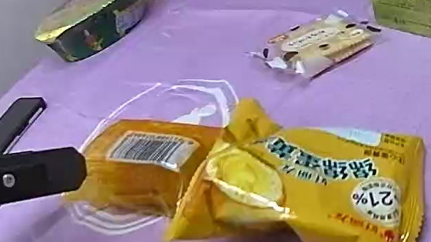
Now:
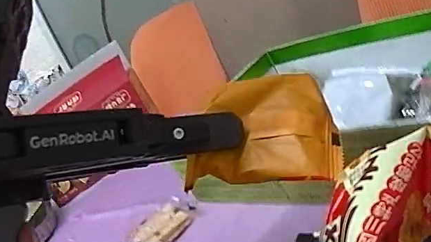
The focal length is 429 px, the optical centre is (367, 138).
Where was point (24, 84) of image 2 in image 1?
out of view
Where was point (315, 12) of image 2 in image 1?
out of view
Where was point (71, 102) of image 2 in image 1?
out of view
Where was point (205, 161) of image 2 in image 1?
moved
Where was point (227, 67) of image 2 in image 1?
out of view
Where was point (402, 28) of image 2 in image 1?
out of view
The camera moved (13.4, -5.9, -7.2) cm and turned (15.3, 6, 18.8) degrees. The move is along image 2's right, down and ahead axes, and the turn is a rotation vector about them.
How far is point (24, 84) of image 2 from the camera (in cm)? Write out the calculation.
Match in image 1: out of view, so can't triangulate
Estimated depth ≈ 159.3 cm
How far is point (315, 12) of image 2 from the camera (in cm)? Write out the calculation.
Match in image 1: out of view, so can't triangulate
Estimated depth ≈ 91.7 cm
